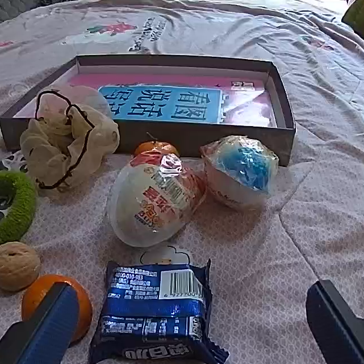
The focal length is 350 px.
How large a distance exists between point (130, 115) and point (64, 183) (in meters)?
0.159

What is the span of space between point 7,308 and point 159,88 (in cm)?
34.7

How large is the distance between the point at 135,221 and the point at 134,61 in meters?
0.367

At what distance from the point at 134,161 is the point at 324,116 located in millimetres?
278

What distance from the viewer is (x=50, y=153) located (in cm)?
27.5

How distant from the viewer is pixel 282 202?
0.873 feet

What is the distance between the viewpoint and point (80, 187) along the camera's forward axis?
273 millimetres

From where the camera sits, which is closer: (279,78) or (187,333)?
(187,333)

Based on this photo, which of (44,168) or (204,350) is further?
(44,168)

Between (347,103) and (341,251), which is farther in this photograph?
(347,103)

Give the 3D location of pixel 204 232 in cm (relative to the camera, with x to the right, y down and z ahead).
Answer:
(1.5, 3.5, 23.9)

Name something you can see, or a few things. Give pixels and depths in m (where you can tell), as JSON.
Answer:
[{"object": "walnut", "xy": [14, 265], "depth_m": 0.195}, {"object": "cream scrunchie", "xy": [66, 148]}, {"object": "blue snack pack", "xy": [154, 315], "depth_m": 0.166}, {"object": "shallow grey box", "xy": [290, 131], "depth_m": 0.300}]

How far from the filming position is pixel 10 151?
34.0cm

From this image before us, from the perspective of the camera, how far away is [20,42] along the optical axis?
2.240 feet

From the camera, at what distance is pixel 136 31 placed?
0.704 m

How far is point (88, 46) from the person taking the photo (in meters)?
0.629

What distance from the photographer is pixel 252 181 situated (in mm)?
221

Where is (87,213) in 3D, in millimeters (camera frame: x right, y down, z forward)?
(-70, 23, 251)
